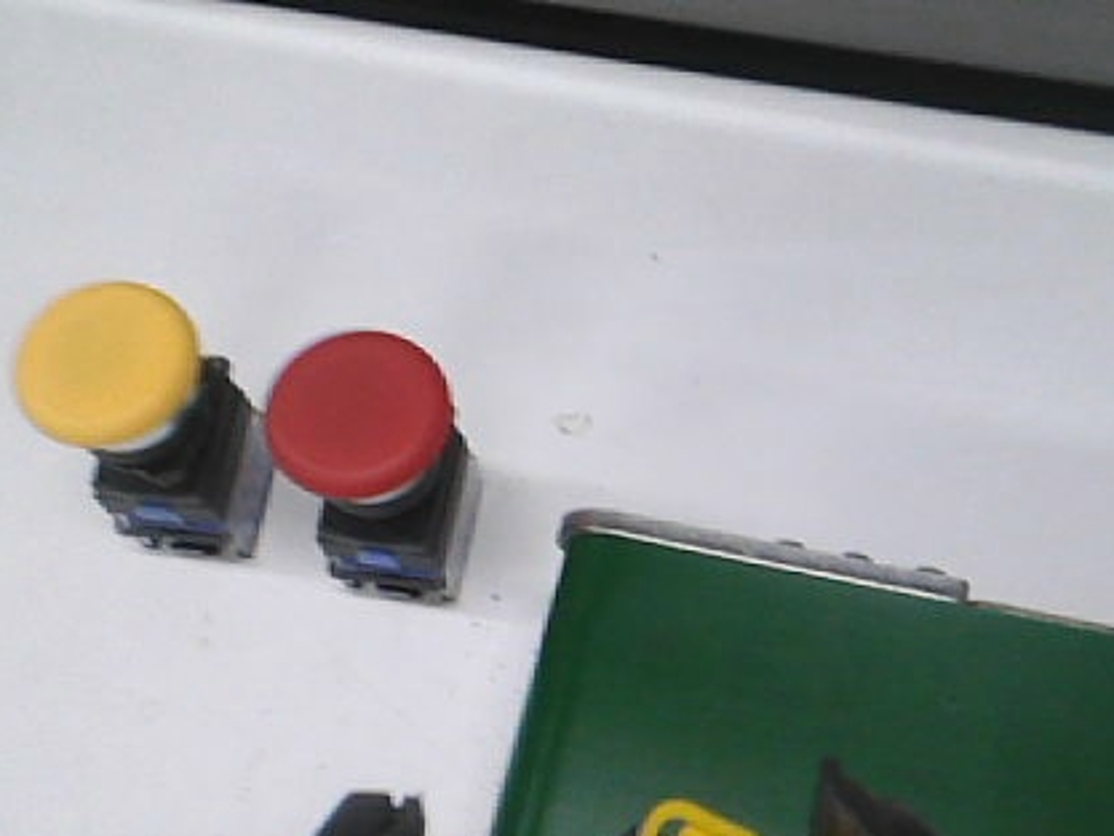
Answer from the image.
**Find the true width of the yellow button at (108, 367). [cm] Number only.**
3.6

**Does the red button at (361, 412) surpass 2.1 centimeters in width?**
Yes

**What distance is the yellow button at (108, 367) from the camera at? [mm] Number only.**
271

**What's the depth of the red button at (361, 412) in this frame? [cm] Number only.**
26.6

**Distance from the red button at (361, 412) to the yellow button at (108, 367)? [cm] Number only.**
5.4

